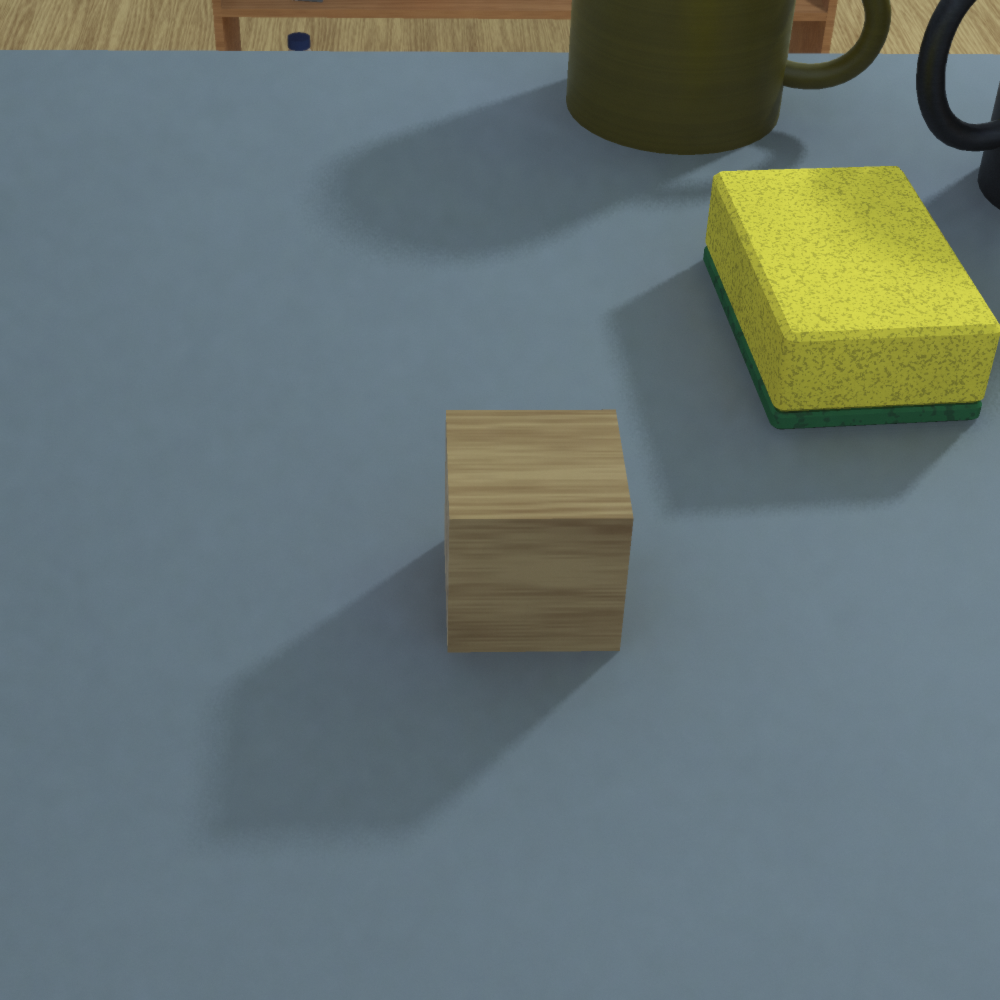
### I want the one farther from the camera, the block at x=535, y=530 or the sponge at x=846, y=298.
the sponge

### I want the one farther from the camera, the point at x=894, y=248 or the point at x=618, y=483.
the point at x=894, y=248

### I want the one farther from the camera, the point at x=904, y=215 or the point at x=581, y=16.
the point at x=581, y=16

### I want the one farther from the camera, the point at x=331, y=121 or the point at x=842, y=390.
the point at x=331, y=121

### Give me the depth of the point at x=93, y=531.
18.4 inches

